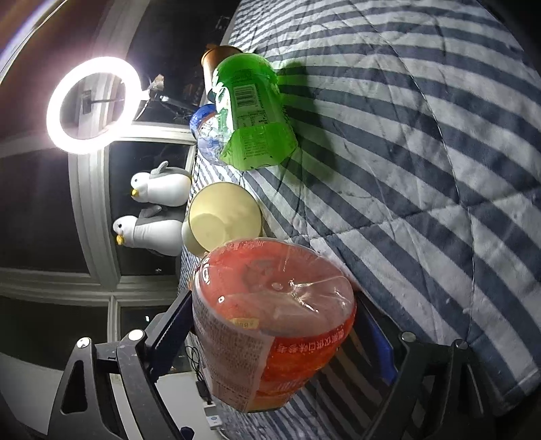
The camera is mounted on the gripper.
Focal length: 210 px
orange noodle cup pixel = column 271, row 322
viewer distance to pixel column 410, row 178 = 3.2 inches
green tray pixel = not in this picture
camera range to pixel column 287, row 393 = 3.4 inches
